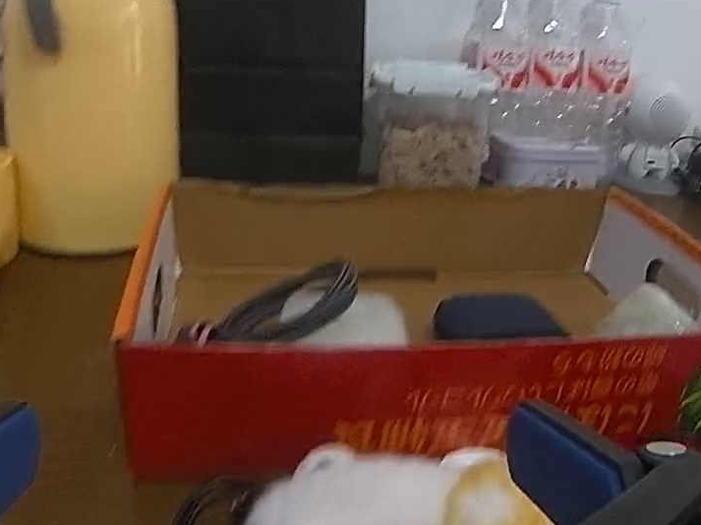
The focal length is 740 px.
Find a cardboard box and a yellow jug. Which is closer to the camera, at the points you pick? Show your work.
Cardboard box: at (205, 409), depth ≈ 29.0 cm
Yellow jug: at (90, 10), depth ≈ 49.7 cm
Comparison: 29.0 < 49.7
Answer: cardboard box
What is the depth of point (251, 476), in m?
0.305
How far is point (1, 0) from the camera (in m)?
0.593
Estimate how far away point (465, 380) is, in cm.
29.0
